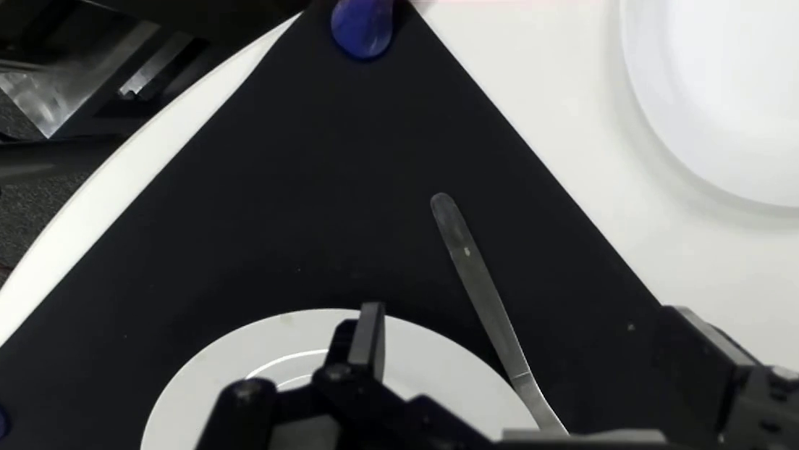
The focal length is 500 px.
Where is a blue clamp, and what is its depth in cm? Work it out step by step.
Position in the image: (371, 20)
Edge pixels: (331, 29), (392, 29)
Size in pixels = 392 − 331 = 61 px
Real size ≈ 2.9 cm
Distance = focal length × real size / size in pixels = 500 × 2.9 / 61 = 23.8 cm
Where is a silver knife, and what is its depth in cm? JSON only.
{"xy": [451, 223], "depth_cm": 26.2}
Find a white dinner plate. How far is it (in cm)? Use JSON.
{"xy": [761, 73], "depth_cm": 23.5}
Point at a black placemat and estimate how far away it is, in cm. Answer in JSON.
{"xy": [278, 225], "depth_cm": 26.8}
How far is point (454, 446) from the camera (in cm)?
8.5
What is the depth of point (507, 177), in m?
0.26
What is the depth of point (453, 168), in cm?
25.6
